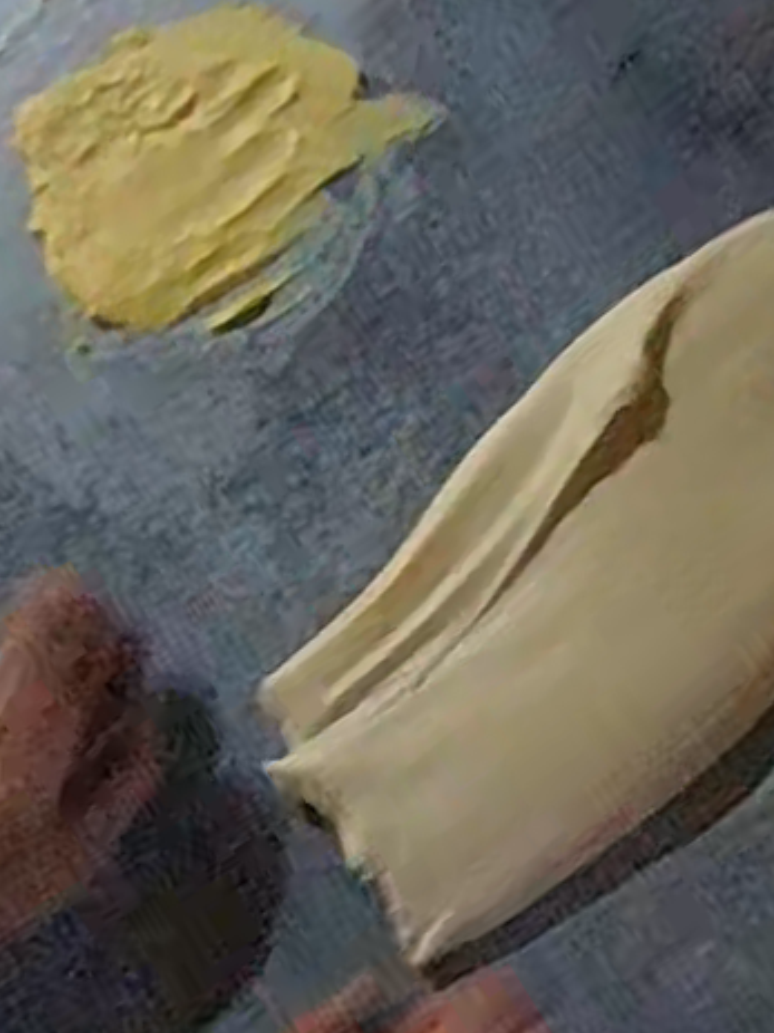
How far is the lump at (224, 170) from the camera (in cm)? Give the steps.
Opposite edges: (325, 40), (77, 315)
Real span ≈ 14.4 cm
Apparent span = √((325 - 77)² + (315 - 40)²) = 370 px
Focal length ≈ 1300 px
Distance = focal length × real span / apparent span = 1300 × 14.4 / 370 = 50.6 cm
